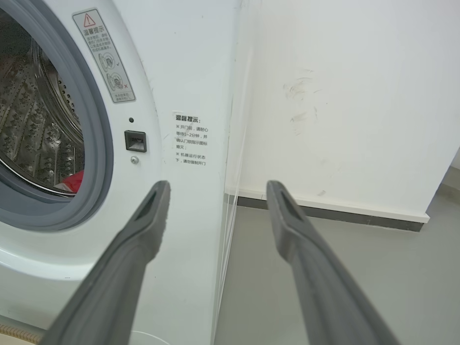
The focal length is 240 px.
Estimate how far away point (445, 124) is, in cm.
68.4
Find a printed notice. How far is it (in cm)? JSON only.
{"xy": [190, 142], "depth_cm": 22.1}
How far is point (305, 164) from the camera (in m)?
0.83
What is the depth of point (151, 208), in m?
0.09
